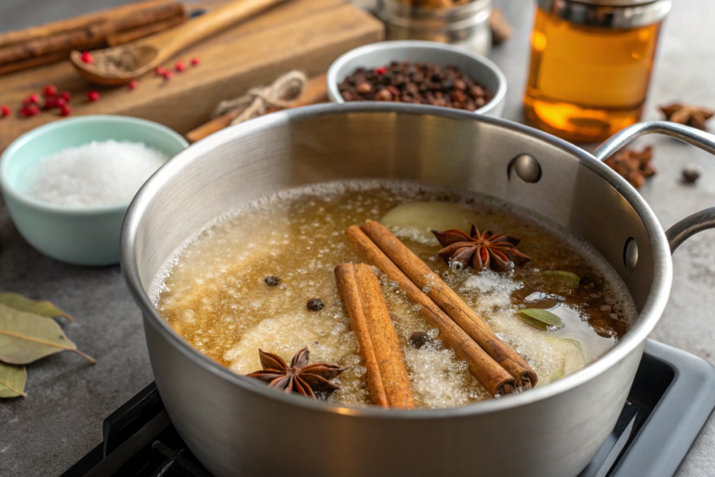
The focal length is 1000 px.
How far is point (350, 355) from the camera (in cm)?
34.0
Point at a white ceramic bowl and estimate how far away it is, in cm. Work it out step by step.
Position in the image: (422, 56)
Opposite edges: (337, 59), (505, 77)
Size in pixels = √((505 − 337)² + (77 − 59)²) = 169 px
Actual size ≈ 9.2 cm
Depth = focal length × actual size / size in pixels = 1000 × 9.2 / 169 = 54.4 cm
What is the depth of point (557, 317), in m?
0.358
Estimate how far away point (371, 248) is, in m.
0.386
